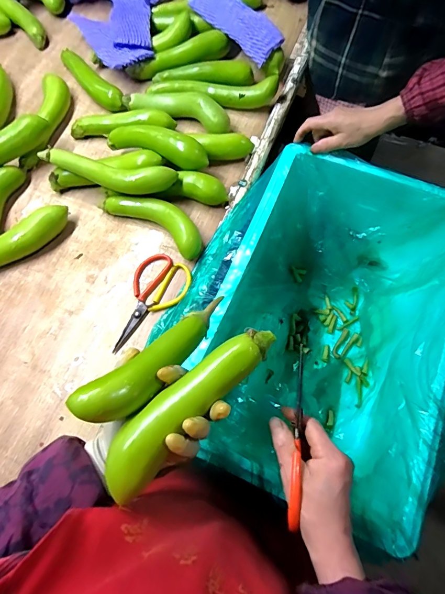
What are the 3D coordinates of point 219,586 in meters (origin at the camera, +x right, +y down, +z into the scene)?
(-0.002, 0.221, 0.263)

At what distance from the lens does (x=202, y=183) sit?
23.38 inches

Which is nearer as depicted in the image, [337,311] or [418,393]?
[418,393]

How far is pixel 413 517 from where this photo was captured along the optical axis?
41.5cm

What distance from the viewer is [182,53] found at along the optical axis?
27.67 inches

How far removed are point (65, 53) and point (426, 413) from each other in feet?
3.104

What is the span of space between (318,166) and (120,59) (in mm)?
454

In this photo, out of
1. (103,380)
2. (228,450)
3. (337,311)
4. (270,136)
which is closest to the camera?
(103,380)

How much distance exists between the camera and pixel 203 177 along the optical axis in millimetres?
594

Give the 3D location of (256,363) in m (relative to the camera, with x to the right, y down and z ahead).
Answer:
(0.033, 0.065, 0.334)

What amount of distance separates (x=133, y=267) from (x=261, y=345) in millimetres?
339

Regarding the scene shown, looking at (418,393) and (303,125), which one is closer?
(418,393)

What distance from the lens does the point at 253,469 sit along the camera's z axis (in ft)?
1.434

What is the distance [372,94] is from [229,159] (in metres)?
0.310

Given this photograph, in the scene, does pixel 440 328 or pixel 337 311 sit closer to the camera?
pixel 440 328

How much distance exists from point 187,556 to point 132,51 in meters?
0.829

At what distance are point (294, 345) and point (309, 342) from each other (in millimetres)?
30

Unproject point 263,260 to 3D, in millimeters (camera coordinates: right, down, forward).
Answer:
(76, -67, 637)

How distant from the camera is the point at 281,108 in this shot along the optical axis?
0.667 metres

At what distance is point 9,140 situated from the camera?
1.998 feet

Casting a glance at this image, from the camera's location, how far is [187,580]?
9.78 inches

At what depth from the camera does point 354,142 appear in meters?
0.550

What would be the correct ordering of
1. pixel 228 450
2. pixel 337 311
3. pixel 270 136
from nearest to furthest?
pixel 228 450
pixel 270 136
pixel 337 311
